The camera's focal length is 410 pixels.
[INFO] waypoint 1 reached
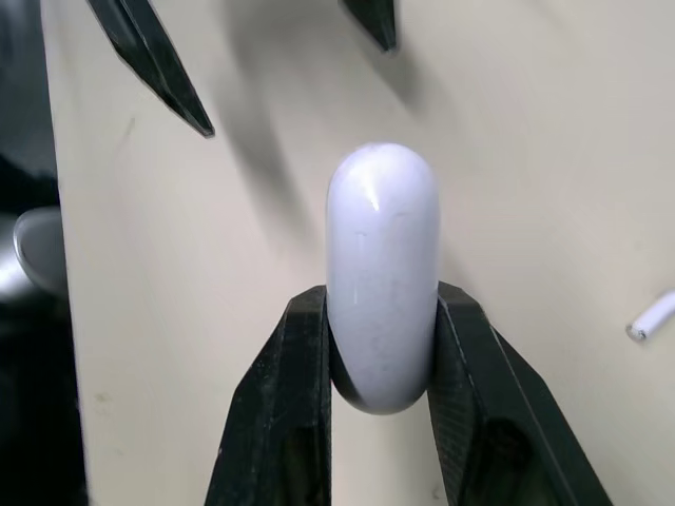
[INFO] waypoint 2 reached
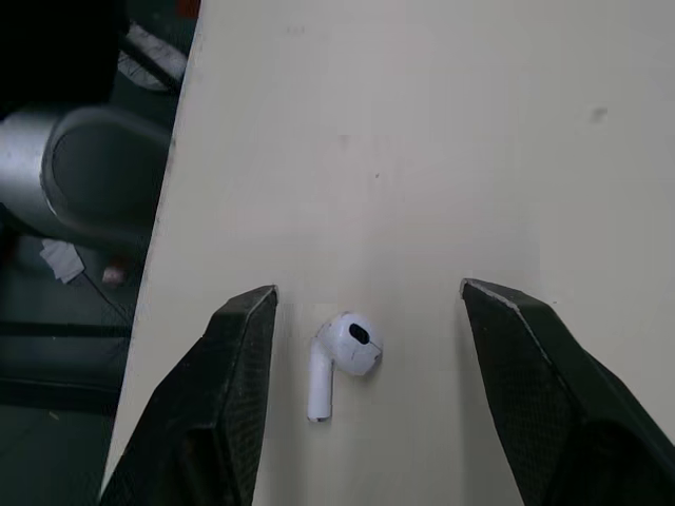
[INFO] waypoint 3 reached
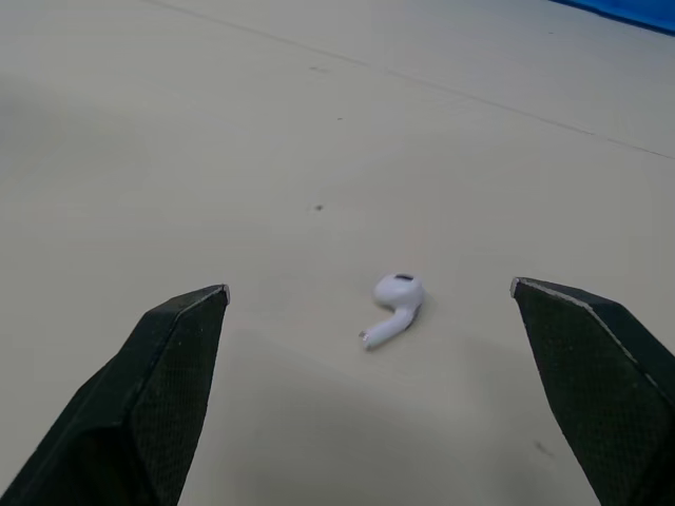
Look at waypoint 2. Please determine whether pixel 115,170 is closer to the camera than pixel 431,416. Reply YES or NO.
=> NO
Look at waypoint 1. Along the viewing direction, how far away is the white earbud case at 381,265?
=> I'd say 6.8 cm.
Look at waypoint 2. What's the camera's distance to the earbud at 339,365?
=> Approximately 10.9 cm.
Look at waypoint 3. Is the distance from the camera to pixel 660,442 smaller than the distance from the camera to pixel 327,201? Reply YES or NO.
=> YES
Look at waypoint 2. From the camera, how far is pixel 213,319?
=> The camera is 8.3 cm from pixel 213,319.
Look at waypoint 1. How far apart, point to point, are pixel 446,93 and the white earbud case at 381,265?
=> 15.0 cm or so.
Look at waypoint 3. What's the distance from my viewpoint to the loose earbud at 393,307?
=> Estimated at 14.4 cm.
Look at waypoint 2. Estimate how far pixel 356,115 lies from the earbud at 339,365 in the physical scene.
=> My estimate is 7.4 cm.
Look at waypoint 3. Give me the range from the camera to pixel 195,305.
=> Looks like 8.2 cm.
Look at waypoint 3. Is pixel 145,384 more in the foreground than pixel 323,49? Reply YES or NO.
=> YES
